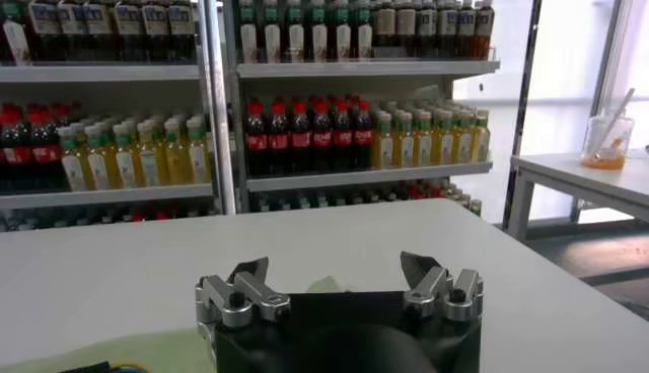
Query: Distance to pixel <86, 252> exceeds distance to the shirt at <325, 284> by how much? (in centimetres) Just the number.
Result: 8.2
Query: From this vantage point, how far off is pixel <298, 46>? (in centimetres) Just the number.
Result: 105.1
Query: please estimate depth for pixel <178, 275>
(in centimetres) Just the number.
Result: 44.3
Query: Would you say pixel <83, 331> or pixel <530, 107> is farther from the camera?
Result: pixel <530, 107>
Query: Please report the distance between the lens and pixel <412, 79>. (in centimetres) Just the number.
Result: 146.5
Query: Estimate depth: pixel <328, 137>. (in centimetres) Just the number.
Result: 111.3
